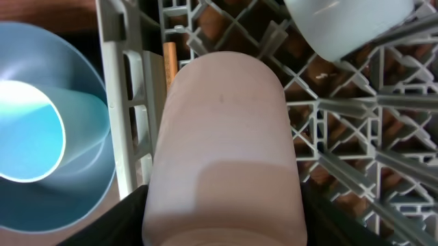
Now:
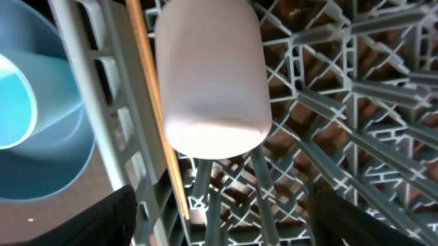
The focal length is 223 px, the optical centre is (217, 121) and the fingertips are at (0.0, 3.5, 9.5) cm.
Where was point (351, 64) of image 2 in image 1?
[375, 132]
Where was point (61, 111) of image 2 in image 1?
[87, 145]
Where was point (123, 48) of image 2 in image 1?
[155, 96]
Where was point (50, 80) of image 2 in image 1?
[82, 116]
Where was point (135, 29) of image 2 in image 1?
[168, 77]
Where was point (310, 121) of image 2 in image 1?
[329, 183]
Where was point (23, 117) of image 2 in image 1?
[52, 152]
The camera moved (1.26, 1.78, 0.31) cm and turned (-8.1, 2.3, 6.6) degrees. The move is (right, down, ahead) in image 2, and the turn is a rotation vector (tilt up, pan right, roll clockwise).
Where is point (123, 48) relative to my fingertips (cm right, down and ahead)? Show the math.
Same point in image 1: (155, 96)
Lens distortion: small
With the camera's turn undone = (155, 96) rotated by (8.1, -2.3, -6.6) degrees = (139, 71)
Shift in y = 71 - 48 = 23 px
Pixels from centre = 71 - 121 = -50 px
Depth = (focal length * move down - pixels from centre * move ahead) / shift = (223 * 1.78 - (-50) * 0.31) / 23 = (396.94 - (-15.5)) / 23 = 412.44 / 23 = 17.9 cm
Right of the camera ≈ -7.6 cm
Down from the camera ≈ -6.0 cm
Offset = (right, down, depth) - fingertips = (-7.6, -6.0, 17.9) - (0.0, 3.5, 9.5) = (-7.6, -9.5, 8.4) cm
Would closing now pinch that exact spot? no
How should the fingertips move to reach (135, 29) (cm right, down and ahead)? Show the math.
Same point in image 1: (168, 77)
Lens distortion: small
With the camera's turn undone = (168, 77) rotated by (8.1, -2.3, -6.6) degrees = (150, 49)
Shift in y = 49 - 29 = 20 px
Pixels from centre = 49 - 121 = -72 px
Depth = (focal length * move down - pixels from centre * move ahead) / shift = (223 * 1.78 - (-72) * 0.31) / 20 = (396.94 - (-22.32)) / 20 = 419.26 / 20 = 21.0 cm
Right of the camera ≈ -7.7 cm
Down from the camera ≈ -8.8 cm
Offset = (right, down, depth) - fingertips = (-7.7, -8.8, 21.0) - (0.0, 3.5, 9.5) = (-7.7, -12.3, 11.5) cm
Would closing now pinch that exact spot? no
